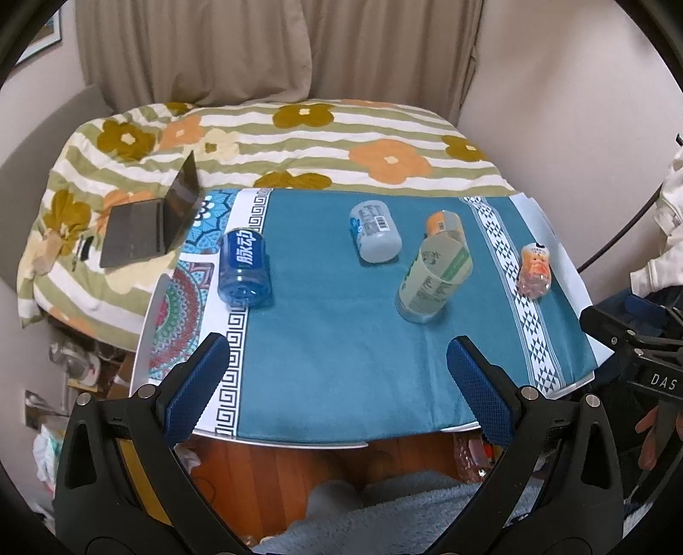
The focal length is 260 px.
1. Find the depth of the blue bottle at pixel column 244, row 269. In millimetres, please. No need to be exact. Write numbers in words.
two hundred ninety-two millimetres
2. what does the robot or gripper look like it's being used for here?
it seems to be getting ready to pick up or move the bottles on the table.
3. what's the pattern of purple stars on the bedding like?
it's flowers and stripes, not purple stars
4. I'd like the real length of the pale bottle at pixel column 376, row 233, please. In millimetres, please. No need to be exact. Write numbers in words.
ninety-three millimetres
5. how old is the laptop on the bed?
can't tell from the photo
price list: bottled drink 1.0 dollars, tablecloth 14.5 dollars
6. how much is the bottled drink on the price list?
1.0 dollars
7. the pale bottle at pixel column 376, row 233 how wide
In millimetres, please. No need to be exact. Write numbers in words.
sixty-one millimetres
